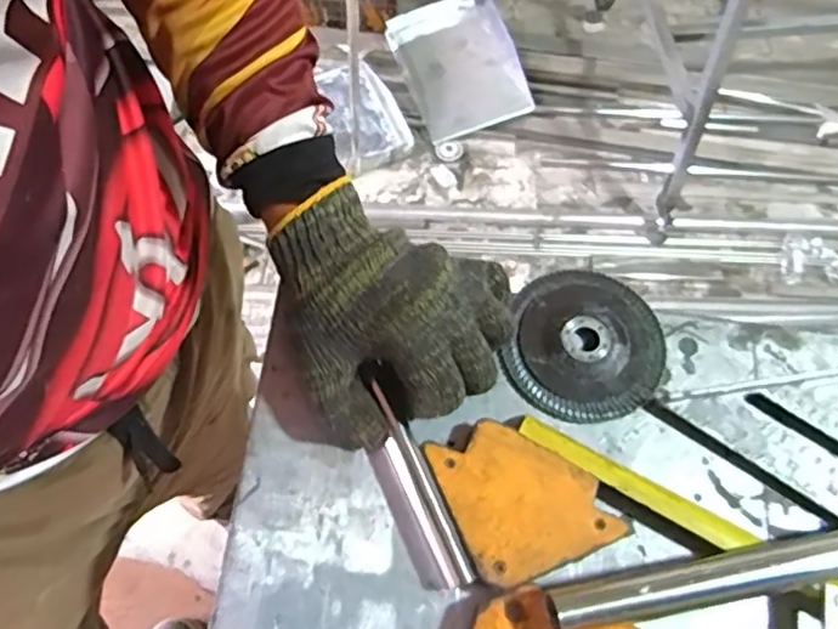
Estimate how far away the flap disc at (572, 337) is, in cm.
41.8
